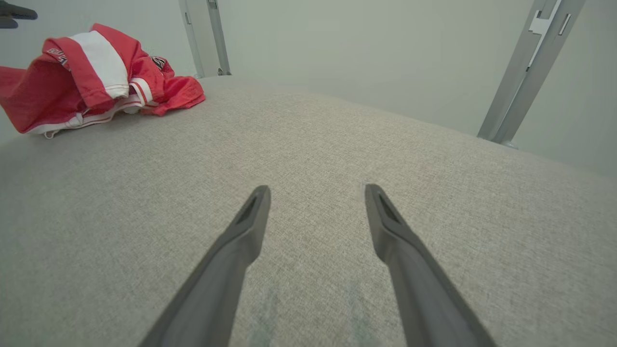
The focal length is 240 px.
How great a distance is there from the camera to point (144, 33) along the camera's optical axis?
802 millimetres

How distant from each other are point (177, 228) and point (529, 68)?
0.661 m

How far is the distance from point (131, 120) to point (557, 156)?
815 mm

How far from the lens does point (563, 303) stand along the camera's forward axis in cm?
13.0

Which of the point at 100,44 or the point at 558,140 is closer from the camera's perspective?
the point at 100,44

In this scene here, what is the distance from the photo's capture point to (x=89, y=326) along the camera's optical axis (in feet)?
0.448

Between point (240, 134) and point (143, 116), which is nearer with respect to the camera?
point (240, 134)

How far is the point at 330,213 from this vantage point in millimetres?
186

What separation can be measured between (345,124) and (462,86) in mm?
406

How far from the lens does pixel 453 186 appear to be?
211mm

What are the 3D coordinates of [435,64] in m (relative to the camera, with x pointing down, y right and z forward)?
(-0.253, 0.303, 0.556)

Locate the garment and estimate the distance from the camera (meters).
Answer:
(96, 76), 0.292 meters

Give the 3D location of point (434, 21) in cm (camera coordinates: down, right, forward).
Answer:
(-33.3, 28.1, 51.8)

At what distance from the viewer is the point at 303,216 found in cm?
18.5

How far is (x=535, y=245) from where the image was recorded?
0.529 feet

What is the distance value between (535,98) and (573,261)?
1.601ft

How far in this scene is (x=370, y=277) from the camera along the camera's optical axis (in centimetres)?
14.6

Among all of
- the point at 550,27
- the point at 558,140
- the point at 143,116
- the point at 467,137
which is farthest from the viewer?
the point at 558,140
